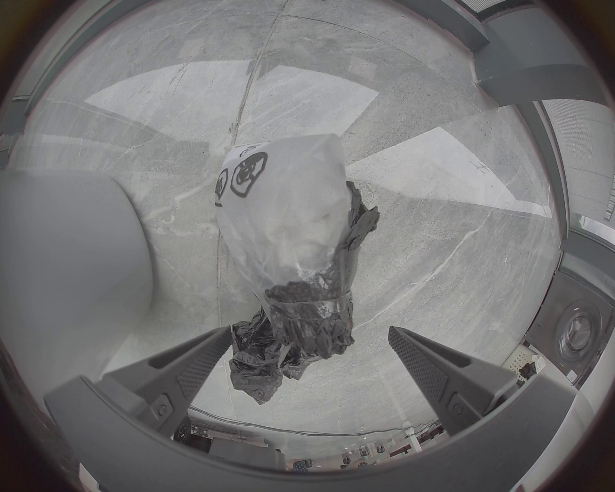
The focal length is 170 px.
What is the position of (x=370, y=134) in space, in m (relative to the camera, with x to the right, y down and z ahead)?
(0.055, -0.095, 0.119)

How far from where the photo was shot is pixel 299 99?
0.10m

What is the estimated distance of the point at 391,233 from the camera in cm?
14.9

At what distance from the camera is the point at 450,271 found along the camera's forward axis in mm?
176

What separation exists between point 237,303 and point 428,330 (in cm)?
27.1

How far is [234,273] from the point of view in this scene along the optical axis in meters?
0.14

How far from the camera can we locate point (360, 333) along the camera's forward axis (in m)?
0.18

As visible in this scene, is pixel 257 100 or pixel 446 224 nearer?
pixel 257 100

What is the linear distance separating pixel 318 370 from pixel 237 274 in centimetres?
17.3

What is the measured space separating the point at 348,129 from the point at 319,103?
3.1cm

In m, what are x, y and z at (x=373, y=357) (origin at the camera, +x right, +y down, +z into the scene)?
(0.097, 0.160, 0.206)

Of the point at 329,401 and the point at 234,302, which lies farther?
the point at 329,401

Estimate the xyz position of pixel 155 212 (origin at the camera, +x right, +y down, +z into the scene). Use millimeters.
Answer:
(-137, -32, 117)

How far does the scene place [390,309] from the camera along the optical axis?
0.588 ft

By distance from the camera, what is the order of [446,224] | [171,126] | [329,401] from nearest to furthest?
1. [171,126]
2. [446,224]
3. [329,401]

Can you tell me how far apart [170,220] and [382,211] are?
0.628 feet

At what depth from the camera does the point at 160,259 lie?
0.431 ft

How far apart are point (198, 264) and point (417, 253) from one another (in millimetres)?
221

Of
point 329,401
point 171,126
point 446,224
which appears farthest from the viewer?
point 329,401

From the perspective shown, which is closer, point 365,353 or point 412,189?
point 412,189

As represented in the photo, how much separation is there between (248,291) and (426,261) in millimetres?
195

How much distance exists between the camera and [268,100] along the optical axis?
0.335ft

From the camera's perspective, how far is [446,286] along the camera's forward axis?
0.600 ft
